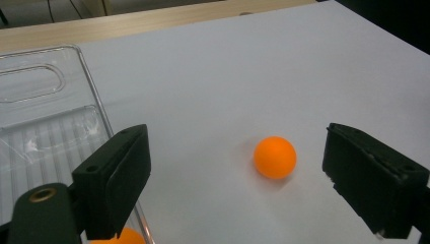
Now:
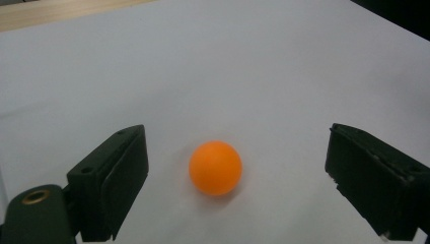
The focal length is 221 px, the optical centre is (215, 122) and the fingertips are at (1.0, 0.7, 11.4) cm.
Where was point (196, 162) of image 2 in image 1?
[259, 152]
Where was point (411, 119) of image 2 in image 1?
out of view
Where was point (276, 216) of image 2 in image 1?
[319, 201]
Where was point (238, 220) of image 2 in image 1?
[290, 201]
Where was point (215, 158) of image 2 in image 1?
[274, 150]
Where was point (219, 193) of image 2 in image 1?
[277, 177]
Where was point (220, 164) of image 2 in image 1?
[278, 154]
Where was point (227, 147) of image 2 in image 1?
[285, 142]
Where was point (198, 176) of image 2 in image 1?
[260, 163]
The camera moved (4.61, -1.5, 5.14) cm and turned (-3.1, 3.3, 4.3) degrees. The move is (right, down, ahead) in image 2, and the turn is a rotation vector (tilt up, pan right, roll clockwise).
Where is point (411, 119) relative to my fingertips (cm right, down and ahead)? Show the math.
Match in image 1: out of view, so can't triangulate
Depth ≈ 25.8 cm
Right of the camera ≈ 23.2 cm
Down from the camera ≈ -0.3 cm
Offset = (right, down, depth) − fingertips = (23.2, -0.3, 25.8) − (1.0, 0.7, 11.4) = (22.2, -1.0, 14.4) cm
Would the fingertips close on that exact spot? no
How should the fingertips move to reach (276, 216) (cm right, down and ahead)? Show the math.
Match in image 1: (319, 201)
Lens distortion: small
Corrected for the turn = (319, 201) rotated by (3.1, -3.3, -4.3) degrees = (307, 179)
Shift in y = 179 − 216 = -37 px
Pixels from centre = 179 − 122 = 57 px
Depth = (focal length × move down − pixels from centre × move ahead) ÷ shift = (221 × (-1.5) − 57 × 5.14) ÷ (-37) = (-331.5 − 292.98) ÷ (-37) = -624.48 ÷ (-37) = 16.9 cm
Right of the camera = (x − centre x) × depth ÷ focal length = (276 − 215) × 16.9 ÷ 221 = 4.7 cm
Down from the camera = (y − centre y) × depth ÷ focal length = (216 − 122) × 16.9 ÷ 221 = 7.2 cm
Offset = (right, down, depth) − fingertips = (4.7, 7.2, 16.9) − (1.0, 0.7, 11.4) = (3.7, 6.5, 5.5) cm
Would the fingertips close on that exact spot? no
